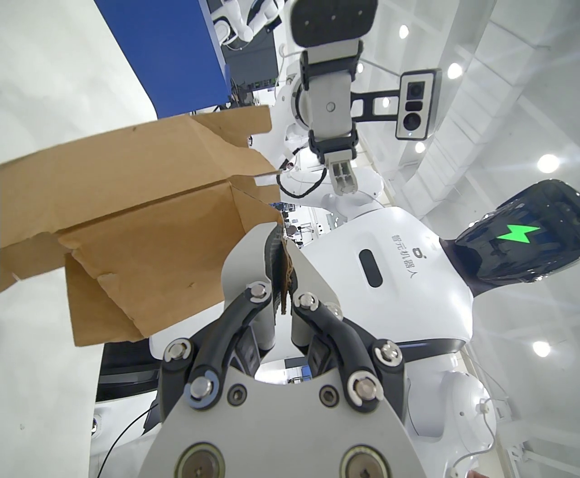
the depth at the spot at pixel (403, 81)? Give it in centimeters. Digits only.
21
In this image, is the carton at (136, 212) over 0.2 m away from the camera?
no
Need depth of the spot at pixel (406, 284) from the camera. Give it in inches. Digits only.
13
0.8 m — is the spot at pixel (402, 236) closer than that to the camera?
yes
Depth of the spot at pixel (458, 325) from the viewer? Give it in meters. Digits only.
0.33
